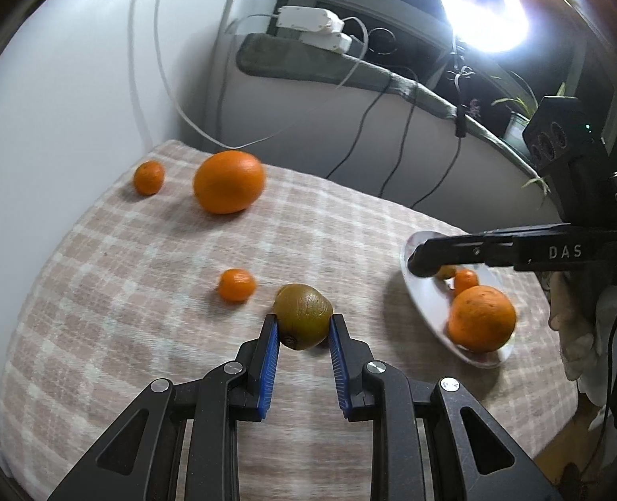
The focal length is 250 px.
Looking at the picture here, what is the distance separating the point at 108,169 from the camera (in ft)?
0.672

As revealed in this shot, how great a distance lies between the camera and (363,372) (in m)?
0.075

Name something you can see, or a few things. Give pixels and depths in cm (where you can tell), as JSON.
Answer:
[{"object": "checked cloth", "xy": [150, 312], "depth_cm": 14.5}, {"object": "plate", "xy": [425, 300]}, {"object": "brown-green kiwi", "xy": [305, 314], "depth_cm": 11.1}]

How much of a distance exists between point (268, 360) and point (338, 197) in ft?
0.893

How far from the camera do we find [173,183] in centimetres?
25.3

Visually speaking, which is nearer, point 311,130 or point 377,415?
point 377,415

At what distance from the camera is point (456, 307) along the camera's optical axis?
0.639 feet

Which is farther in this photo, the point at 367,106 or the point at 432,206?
the point at 432,206

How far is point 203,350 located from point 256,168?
173mm

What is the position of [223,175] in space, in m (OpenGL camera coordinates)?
(-0.077, 0.069, -0.207)

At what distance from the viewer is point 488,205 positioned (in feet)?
1.588

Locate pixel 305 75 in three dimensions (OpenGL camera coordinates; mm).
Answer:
(-3, 312, -354)

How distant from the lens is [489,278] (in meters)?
0.258

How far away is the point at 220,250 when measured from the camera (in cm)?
20.5

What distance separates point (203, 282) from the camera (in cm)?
17.8

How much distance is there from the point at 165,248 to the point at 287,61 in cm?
37.9

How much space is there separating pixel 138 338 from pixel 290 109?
435 mm
